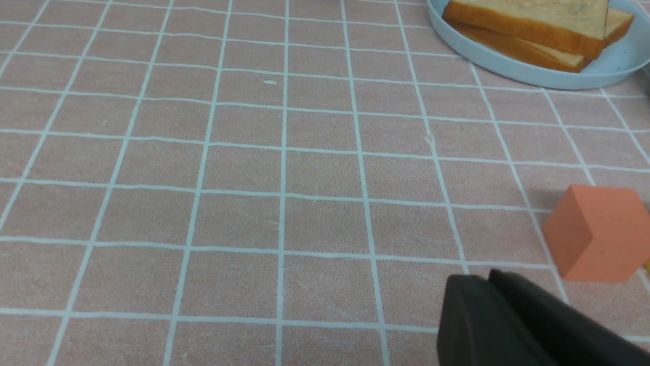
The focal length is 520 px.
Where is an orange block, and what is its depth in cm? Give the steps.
Pixel: (595, 234)
Edges: (594, 281), (598, 187)
Span in pixels = sqrt((598 - 594)**2 + (281 - 187)**2) = 94 px
Actual span ~ 4.9 cm
Distance from the camera = focal length * actual span / span in pixels = 520 * 4.9 / 94 = 27.1 cm
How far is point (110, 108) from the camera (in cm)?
34.1
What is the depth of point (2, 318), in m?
0.24
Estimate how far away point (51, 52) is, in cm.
37.6
